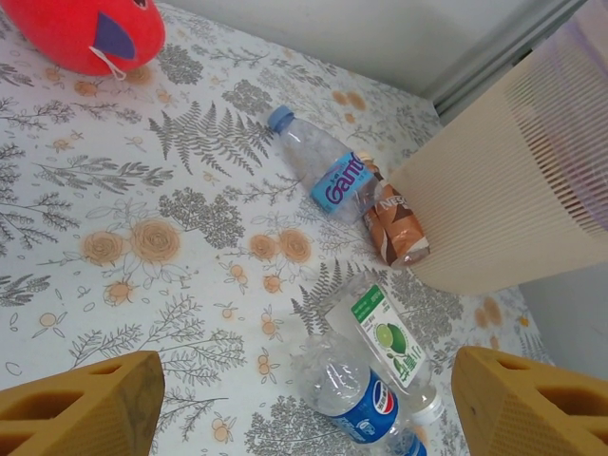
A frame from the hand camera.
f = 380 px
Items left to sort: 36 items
Roughly how far is point <366, 297> from the bin wall at pixel <503, 209> in the actual scene in centimeters?

About 17.5cm, straight-line.

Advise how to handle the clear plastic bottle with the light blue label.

Grip gently around the middle to avoid crushing it

From where the camera sits, does point <61, 218> lie nearer than point <343, 286>?

yes

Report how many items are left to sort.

There are 36 items left to sort.

Which of point <215, 313> and point <366, 297> is the camera farther from?

It would be point <366, 297>.

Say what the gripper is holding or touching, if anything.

Nothing

How far does the bin wall at pixel <503, 209> lie from the point of view of this shot in centimeters?

The depth is 39.3cm.

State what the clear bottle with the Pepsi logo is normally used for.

Holding a soft drink

